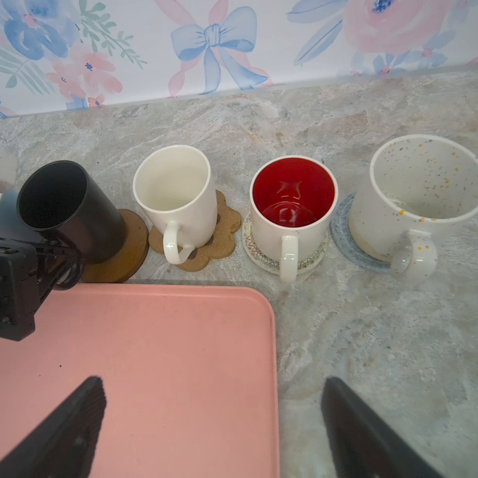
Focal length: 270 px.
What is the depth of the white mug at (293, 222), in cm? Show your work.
Actual span ≈ 12.3 cm
Edges: (293, 155), (293, 279)
Span in the image = 279 − 155 = 124 px
Distance = focal length × actual span / span in the image = 270 × 12.3 / 124 = 26.8 cm
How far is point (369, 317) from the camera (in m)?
0.280
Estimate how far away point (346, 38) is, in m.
0.427
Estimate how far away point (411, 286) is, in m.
0.286
